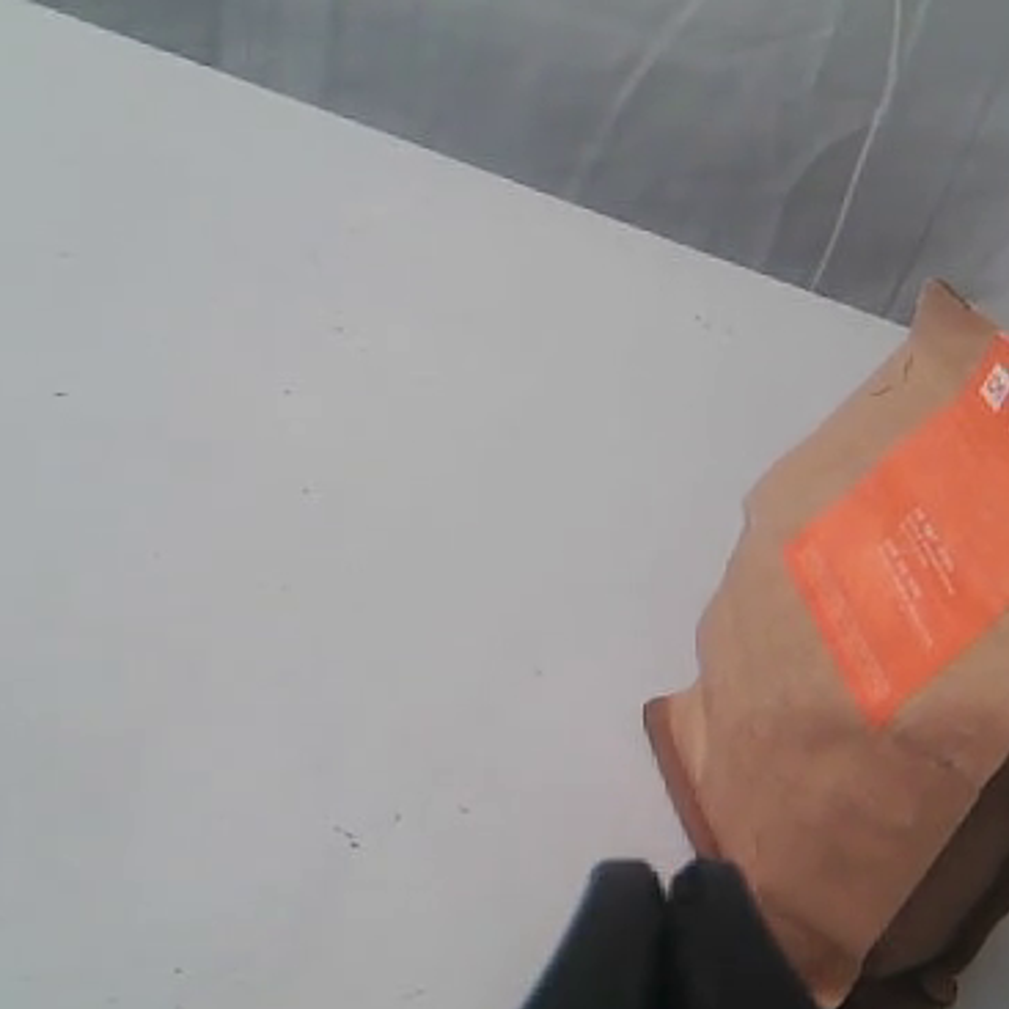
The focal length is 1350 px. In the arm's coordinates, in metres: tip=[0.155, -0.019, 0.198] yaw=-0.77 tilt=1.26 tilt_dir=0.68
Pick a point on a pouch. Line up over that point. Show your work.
Pouch: pixel (927, 663)
Where the gripper would land: below the picture
Error right in the picture ≈ 0.106 m
Error up in the picture ≈ 0.172 m
Picture right, in the arm's axes = (cos(yaw), sin(yaw)) = (cos(-0.77), sin(-0.77)) = (0.718, -0.696)
Picture up, in the arm's axes = (-sin(yaw), cos(yaw)) = (0.696, 0.718)
Move = error right × picture right + error up × picture up = 0.106 × (0.718, -0.696) + 0.172 × (0.696, 0.718) = (0.196, 0.050) m
Target = tip + move = (0.155, -0.019) + (0.196, 0.050) = (0.351, 0.031) m
Length of the move = √(0.196² + 0.050²) = 0.202 m
Lined up to begin with (within 0.02 m)? 0.202 ≥ 0.02, so no
